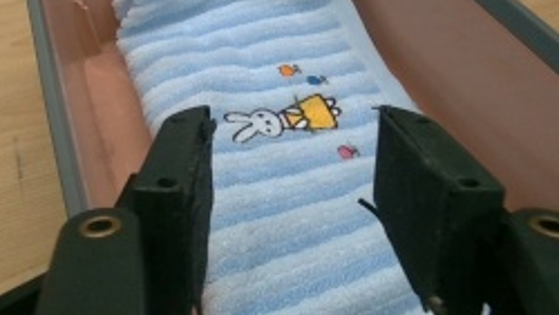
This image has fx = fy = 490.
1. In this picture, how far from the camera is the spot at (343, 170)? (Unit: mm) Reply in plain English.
The estimated depth of the spot at (343, 170) from the camera is 232mm.
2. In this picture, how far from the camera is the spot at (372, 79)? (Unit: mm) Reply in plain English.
The estimated depth of the spot at (372, 79) from the camera is 270mm.
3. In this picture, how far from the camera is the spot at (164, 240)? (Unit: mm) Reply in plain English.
The estimated depth of the spot at (164, 240) from the camera is 75mm.
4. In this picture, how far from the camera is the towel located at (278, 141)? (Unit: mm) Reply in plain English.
The estimated depth of the towel located at (278, 141) from the camera is 239mm.
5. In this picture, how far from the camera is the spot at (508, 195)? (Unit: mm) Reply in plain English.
The estimated depth of the spot at (508, 195) from the camera is 246mm.
